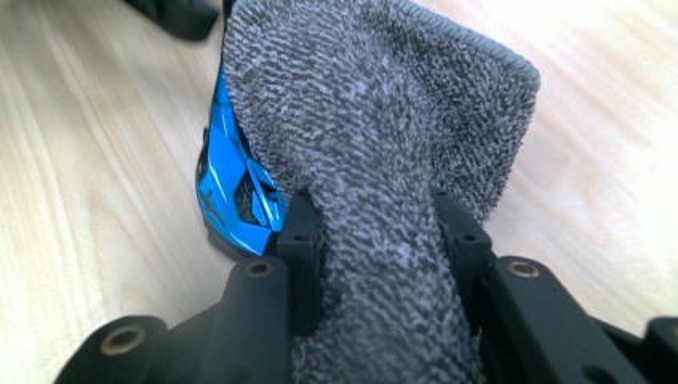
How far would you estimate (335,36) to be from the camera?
0.09 metres

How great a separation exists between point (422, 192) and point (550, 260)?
86mm

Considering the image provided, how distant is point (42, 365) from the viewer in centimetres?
12.0

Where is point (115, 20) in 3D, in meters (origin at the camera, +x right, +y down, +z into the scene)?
(-0.122, -0.094, 0.189)

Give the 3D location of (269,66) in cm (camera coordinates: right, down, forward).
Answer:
(-1.7, -3.1, 8.6)

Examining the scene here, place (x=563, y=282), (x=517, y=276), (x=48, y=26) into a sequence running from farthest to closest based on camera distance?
(x=48, y=26) → (x=563, y=282) → (x=517, y=276)

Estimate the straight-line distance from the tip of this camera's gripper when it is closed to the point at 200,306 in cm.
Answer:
7.1

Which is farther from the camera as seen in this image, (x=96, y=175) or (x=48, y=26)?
(x=48, y=26)

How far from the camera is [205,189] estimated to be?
4.83 inches

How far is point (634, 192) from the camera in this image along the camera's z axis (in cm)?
14.7

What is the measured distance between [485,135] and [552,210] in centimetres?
7.1

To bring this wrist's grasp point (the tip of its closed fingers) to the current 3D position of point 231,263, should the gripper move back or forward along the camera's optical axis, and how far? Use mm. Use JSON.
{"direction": "forward", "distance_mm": 22}

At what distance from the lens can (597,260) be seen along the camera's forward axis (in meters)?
0.14

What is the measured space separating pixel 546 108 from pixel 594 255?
2.81 inches

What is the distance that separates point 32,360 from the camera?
0.12 metres

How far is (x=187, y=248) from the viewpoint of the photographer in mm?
137

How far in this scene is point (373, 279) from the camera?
0.07 metres

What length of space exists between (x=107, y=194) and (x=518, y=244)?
0.559 ft

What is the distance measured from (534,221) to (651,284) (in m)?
0.05

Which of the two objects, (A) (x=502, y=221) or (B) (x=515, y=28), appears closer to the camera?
(A) (x=502, y=221)

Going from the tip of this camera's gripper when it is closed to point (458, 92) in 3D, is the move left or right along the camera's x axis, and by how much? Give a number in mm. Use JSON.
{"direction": "right", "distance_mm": 24}

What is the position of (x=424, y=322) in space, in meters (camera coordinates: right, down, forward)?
(0.016, 0.024, 0.064)

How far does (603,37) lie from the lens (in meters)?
0.18

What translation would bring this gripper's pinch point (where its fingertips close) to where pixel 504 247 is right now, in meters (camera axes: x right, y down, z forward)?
(0.057, 0.015, 0.024)

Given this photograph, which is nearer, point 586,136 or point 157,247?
point 157,247

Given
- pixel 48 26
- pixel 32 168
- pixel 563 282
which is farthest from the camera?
pixel 48 26

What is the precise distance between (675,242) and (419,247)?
13.5cm
